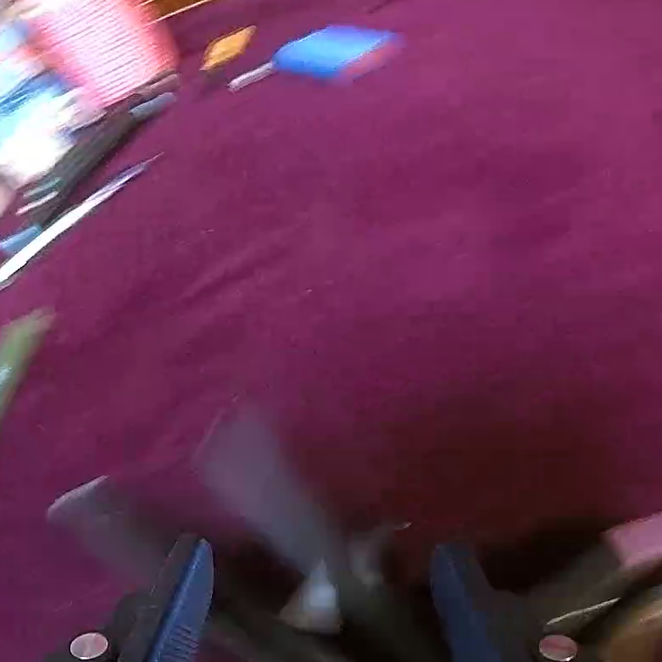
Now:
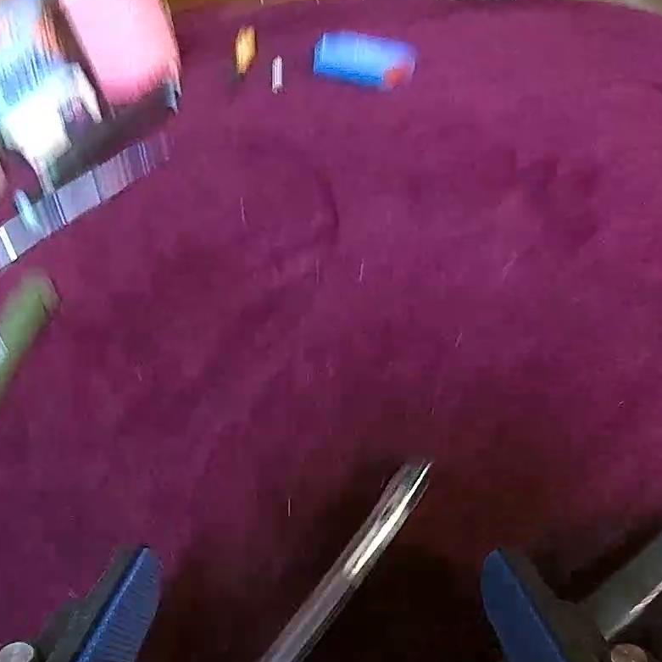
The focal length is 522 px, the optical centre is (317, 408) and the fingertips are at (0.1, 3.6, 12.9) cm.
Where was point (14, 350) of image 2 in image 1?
[13, 370]
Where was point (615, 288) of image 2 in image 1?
[587, 287]
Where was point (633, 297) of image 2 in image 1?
[606, 297]
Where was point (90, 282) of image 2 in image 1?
[78, 299]
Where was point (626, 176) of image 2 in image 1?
[607, 162]
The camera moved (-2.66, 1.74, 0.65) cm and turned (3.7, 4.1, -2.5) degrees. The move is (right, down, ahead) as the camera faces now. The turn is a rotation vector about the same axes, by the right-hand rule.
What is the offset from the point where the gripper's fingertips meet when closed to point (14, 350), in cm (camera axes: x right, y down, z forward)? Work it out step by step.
In image 1: (13, 370)
Lens distortion: too large to triangulate
Depth by eye ≈ 20.1 cm
Right of the camera ≈ -13.4 cm
Down from the camera ≈ -2.6 cm
Offset = (right, down, depth) - fingertips = (-13.4, -2.6, 20.1) - (0.1, 3.6, 12.9) = (-13.5, -6.2, 7.2) cm
Between the fingers? no
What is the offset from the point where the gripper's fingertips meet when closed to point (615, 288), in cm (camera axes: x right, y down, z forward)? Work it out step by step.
In image 1: (587, 287)
Lens distortion: too large to triangulate
Depth by eye ≈ 16.8 cm
Right of the camera ≈ 11.1 cm
Down from the camera ≈ -4.5 cm
Offset = (right, down, depth) - fingertips = (11.1, -4.5, 16.8) - (0.1, 3.6, 12.9) = (11.0, -8.1, 3.9) cm
Between the fingers? no
